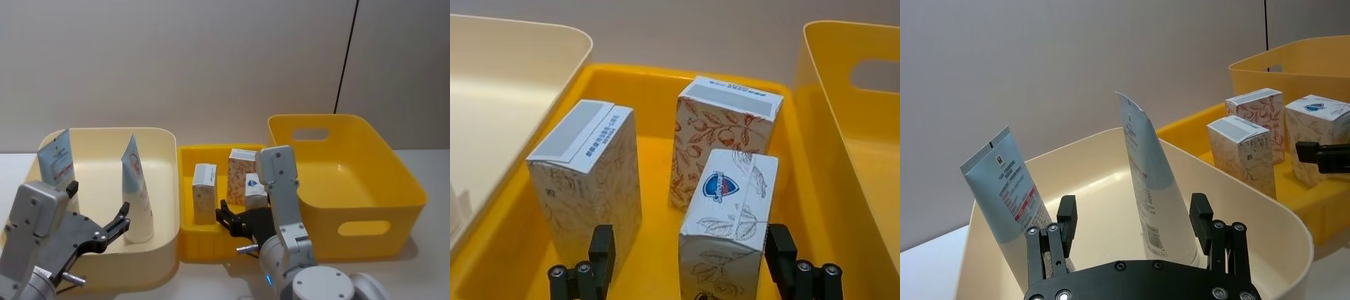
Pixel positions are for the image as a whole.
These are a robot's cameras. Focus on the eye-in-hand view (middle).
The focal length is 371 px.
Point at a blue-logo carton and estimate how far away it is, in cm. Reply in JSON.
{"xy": [728, 220], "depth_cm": 15.4}
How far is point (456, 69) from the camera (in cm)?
41.3
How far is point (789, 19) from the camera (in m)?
0.376
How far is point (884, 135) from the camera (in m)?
0.364
